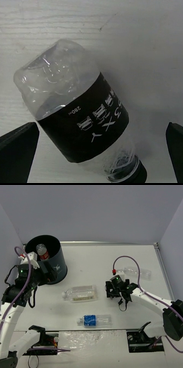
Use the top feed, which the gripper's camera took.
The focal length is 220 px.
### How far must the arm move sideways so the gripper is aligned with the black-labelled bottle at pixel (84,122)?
1.1 cm left

